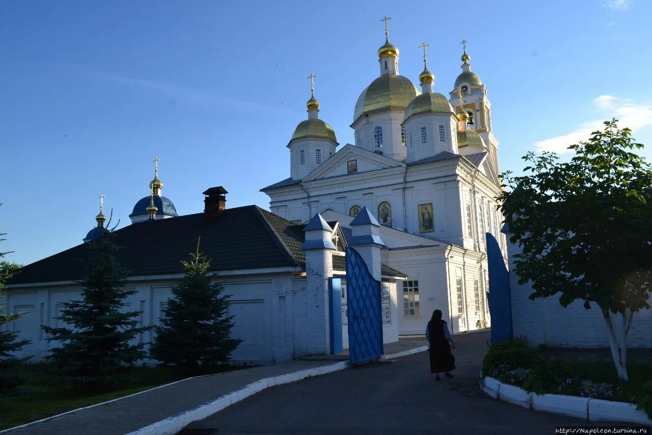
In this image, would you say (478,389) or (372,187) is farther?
(372,187)

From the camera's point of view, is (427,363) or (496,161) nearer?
(427,363)

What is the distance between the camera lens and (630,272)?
787 cm

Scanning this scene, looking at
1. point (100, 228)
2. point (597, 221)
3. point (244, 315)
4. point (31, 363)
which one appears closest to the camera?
point (597, 221)

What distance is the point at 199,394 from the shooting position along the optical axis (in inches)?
352

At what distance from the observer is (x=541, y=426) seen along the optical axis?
652 centimetres

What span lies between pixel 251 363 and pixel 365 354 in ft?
13.8

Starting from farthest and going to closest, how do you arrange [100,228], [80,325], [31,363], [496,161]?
[496,161], [100,228], [31,363], [80,325]

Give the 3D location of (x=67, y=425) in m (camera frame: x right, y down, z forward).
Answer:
(-3.43, 2.76, 7.11)

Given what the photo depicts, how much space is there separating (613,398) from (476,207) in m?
28.1

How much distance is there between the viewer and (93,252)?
1270cm

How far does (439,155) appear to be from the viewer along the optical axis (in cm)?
3222

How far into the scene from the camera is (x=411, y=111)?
33406 millimetres

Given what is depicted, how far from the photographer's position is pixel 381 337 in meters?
13.7

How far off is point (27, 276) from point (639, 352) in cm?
2110

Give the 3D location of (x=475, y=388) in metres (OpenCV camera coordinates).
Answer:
(2.58, 2.96, 9.27)

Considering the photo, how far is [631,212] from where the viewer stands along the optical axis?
767 centimetres

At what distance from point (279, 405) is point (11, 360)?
5.18 m

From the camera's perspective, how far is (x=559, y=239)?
359 inches

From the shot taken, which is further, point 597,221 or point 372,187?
point 372,187

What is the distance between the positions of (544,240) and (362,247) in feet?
23.1

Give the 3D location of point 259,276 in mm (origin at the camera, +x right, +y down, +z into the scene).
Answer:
(-1972, 1752, 15898)

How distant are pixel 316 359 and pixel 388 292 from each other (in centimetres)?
639
